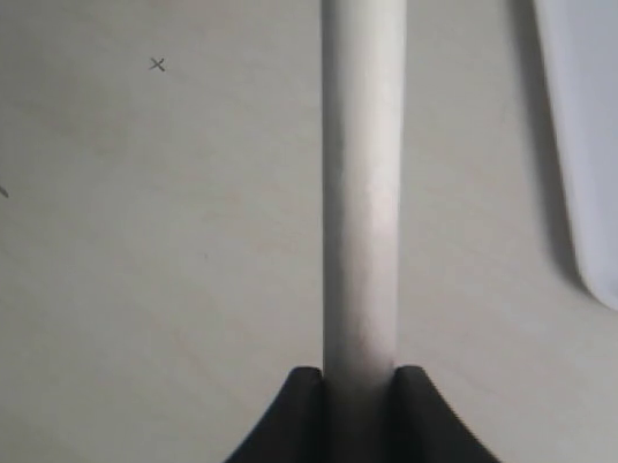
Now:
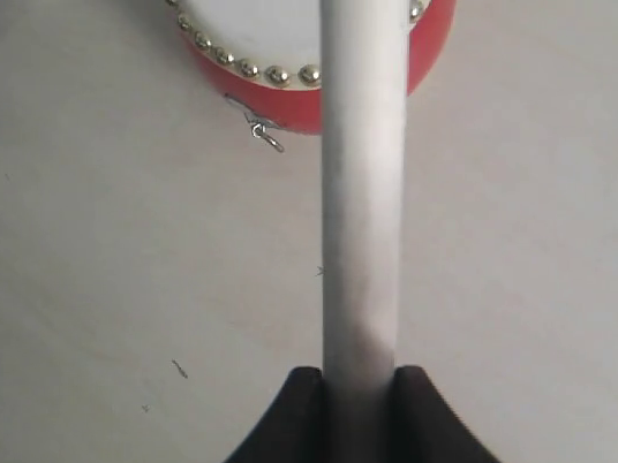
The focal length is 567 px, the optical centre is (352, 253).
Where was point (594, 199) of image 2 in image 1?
out of view
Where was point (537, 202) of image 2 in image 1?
out of view
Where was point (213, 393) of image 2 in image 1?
[39, 210]
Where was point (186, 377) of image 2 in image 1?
[6, 195]
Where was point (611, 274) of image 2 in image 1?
[466, 44]
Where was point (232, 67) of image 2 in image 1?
out of view
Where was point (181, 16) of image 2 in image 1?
out of view
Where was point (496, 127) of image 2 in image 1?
out of view
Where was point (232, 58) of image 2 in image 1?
out of view
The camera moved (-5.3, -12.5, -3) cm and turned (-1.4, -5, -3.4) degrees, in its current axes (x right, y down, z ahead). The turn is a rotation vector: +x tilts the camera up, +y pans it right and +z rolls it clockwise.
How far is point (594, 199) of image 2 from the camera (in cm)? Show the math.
Match in image 1: out of view, so can't triangulate
Estimated depth ≈ 32.2 cm
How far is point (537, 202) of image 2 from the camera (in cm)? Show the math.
Match in image 1: out of view, so can't triangulate
Estimated depth ≈ 32.5 cm
